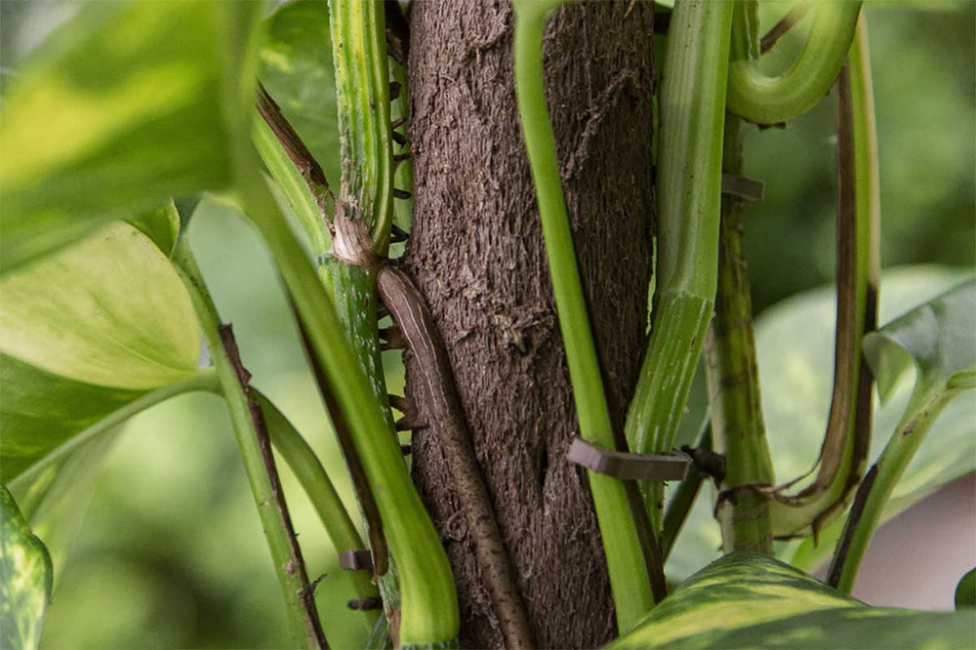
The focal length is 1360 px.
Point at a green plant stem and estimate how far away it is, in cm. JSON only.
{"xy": [852, 310], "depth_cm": 31.7}
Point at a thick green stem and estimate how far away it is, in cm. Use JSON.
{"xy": [363, 427], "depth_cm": 23.8}
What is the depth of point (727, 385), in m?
0.304
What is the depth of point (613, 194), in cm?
26.7
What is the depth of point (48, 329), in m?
0.284
